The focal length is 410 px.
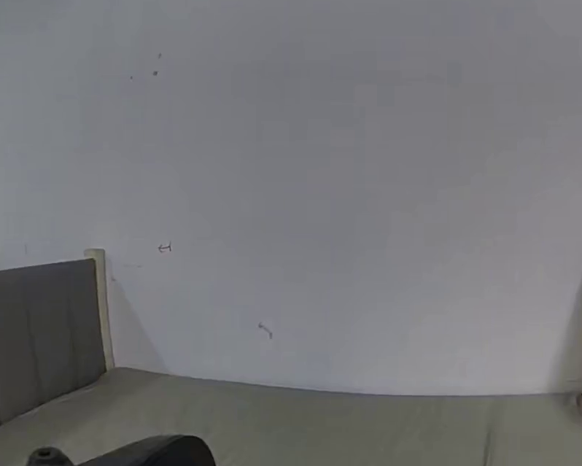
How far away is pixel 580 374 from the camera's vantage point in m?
0.905

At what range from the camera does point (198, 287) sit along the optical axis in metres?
1.253

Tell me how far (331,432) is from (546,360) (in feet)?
2.038

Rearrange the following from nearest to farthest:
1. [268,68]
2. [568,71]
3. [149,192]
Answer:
1. [568,71]
2. [268,68]
3. [149,192]

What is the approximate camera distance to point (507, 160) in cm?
96.2

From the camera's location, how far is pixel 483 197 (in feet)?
3.240

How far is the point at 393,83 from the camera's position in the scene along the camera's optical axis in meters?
1.053

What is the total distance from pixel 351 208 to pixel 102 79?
3.338 feet

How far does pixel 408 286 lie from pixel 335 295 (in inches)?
7.91

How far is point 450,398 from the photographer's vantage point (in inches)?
39.09

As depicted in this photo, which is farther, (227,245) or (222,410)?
(227,245)

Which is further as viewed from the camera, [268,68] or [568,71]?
[268,68]

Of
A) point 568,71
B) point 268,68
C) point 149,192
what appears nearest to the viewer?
point 568,71

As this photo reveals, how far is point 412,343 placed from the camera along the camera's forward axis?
1.057 m

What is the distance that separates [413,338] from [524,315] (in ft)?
1.015

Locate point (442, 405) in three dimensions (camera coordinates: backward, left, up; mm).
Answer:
(-952, -365, -450)

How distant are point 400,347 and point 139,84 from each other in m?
1.161

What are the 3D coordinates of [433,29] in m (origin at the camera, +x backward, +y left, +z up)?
(-1.010, -0.354, 0.569)

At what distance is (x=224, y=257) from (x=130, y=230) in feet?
1.193

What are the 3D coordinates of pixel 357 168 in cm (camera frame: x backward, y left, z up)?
(-109.2, -17.1, 17.3)

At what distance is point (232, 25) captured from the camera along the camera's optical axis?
3.950ft

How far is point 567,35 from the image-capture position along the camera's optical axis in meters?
0.883

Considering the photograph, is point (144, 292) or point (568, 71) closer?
point (568, 71)
